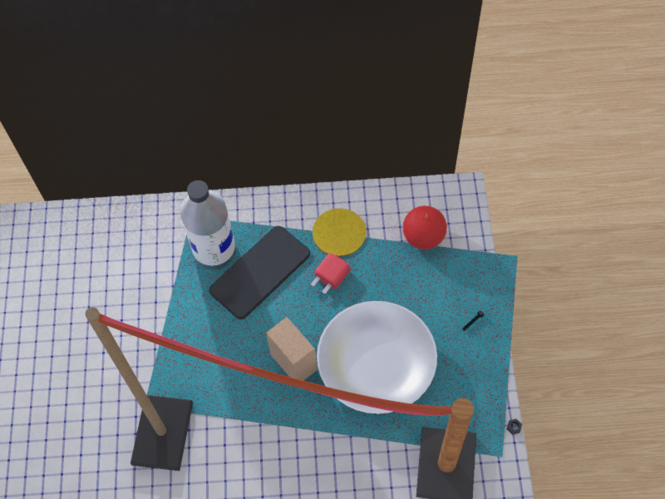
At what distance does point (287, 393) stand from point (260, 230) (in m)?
0.281

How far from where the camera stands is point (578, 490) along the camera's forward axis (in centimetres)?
207.9

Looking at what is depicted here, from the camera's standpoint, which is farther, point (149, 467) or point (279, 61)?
point (279, 61)

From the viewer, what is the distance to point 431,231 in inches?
60.61

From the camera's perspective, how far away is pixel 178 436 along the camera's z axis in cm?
144.4

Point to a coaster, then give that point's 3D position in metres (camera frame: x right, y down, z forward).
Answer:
(339,232), at (0.011, -0.027, 1.604)

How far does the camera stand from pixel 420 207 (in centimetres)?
156.1

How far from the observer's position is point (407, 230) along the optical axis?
155.4 centimetres

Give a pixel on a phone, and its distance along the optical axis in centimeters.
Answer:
(259, 272), 157.0 centimeters

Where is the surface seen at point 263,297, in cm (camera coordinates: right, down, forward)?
(-10.8, 7.4, 155.0)

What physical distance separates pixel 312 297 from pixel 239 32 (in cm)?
45.6

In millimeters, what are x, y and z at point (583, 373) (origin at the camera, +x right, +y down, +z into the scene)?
(554, 272, 2196)

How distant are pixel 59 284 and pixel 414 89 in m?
0.715

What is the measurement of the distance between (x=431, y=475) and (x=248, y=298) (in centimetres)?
39.1

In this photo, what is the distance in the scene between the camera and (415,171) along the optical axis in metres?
2.062

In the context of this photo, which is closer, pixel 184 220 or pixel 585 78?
pixel 184 220

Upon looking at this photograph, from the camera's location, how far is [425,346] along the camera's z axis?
1493 mm

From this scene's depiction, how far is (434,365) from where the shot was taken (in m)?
1.466

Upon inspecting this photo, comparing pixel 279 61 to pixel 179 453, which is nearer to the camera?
pixel 179 453
